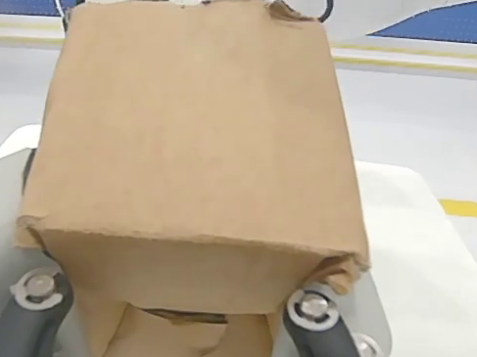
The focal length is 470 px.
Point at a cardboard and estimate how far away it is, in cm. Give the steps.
Position in the image: (194, 177)
Endpoints: (23, 200), (359, 200)
Size in pixels = 359 - 23 = 336 px
Real size: about 6.6 cm
Depth = focal length * real size / size in pixels = 470 * 6.6 / 336 = 9.2 cm
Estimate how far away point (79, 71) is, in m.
0.106
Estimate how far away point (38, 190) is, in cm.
8.9
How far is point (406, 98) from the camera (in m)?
2.484
